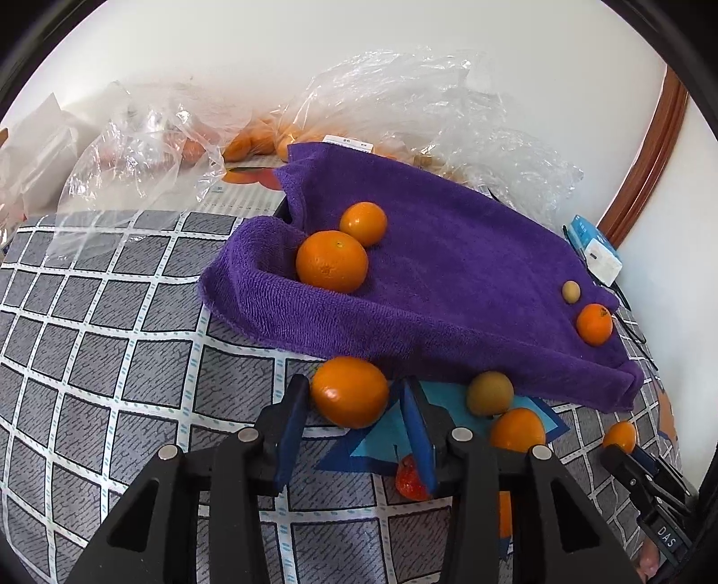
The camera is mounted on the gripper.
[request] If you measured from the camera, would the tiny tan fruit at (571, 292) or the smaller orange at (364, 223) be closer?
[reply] The smaller orange.
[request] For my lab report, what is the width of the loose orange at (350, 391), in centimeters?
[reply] About 3.3 cm.
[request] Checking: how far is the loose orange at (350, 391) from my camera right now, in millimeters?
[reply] About 104 mm.
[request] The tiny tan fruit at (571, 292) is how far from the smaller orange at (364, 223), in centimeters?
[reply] About 23.9 cm.
